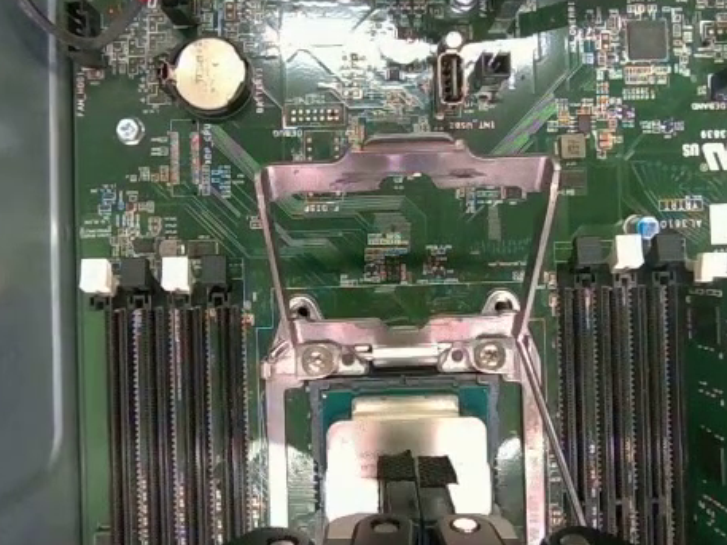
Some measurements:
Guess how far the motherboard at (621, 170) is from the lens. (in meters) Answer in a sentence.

The estimated depth of the motherboard at (621, 170) from the camera is 0.17 meters.

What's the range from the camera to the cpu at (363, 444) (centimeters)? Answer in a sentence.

The cpu at (363, 444) has a depth from the camera of 17 centimeters.

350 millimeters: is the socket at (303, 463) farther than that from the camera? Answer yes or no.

No.

